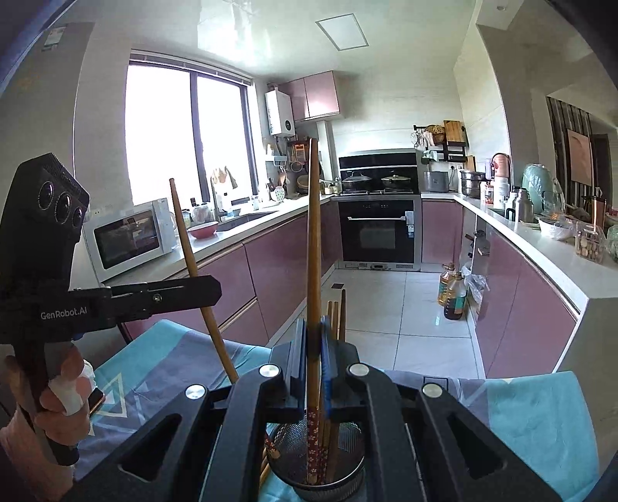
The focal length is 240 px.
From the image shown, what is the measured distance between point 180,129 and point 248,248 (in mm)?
1196

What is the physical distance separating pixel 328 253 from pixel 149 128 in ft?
6.632

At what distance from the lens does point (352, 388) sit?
76 mm

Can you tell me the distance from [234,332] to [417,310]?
1348 mm

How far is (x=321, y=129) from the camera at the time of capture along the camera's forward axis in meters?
2.550

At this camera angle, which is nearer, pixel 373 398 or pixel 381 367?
pixel 373 398

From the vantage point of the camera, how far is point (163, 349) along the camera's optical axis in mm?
443

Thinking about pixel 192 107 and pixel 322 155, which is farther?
pixel 322 155

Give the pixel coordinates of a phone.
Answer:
[99, 400]

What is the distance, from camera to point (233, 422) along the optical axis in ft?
0.183

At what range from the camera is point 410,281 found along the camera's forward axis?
2.149 meters

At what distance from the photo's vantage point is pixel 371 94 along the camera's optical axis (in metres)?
2.206

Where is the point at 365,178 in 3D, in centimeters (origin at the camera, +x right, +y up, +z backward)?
(58.9, 93.9, -233.6)

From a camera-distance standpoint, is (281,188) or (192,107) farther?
(281,188)

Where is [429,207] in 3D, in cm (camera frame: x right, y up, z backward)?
(113.4, 56.8, -199.3)

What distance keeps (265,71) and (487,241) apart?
2.616 metres

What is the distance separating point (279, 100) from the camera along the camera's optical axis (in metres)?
2.124

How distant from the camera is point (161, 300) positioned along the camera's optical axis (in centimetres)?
11.0
